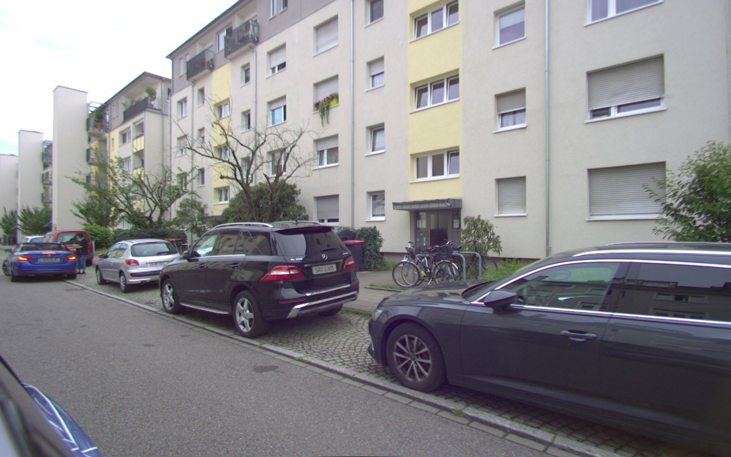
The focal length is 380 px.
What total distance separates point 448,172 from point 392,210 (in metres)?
2.71

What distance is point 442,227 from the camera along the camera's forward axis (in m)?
16.9

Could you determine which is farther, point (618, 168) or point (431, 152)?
point (431, 152)

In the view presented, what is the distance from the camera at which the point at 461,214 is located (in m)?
15.4

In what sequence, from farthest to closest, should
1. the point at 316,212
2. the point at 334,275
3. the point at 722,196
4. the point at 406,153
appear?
the point at 316,212
the point at 406,153
the point at 722,196
the point at 334,275

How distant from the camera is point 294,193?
1803cm

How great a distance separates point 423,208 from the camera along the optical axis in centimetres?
1327

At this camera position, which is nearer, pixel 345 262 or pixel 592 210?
pixel 345 262

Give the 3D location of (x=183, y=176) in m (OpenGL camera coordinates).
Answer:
(-11.56, 3.23, -24.94)

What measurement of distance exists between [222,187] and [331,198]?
32.4 feet

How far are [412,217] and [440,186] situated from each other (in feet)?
5.81

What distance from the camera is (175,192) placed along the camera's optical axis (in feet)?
85.3

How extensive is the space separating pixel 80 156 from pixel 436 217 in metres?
40.9

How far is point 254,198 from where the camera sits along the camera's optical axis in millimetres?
16513

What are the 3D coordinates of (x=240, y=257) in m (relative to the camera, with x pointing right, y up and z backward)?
(-1.93, -0.47, -6.11)

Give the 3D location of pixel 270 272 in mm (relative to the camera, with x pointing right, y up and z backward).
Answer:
(-1302, -648, -5553)

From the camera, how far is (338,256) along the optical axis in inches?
242

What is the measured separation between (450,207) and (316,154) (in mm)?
8849

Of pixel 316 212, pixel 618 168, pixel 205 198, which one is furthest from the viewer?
pixel 205 198

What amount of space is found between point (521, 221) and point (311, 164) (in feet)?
34.3

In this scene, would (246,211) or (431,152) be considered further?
(246,211)

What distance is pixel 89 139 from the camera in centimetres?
4197

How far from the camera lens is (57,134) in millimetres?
38656
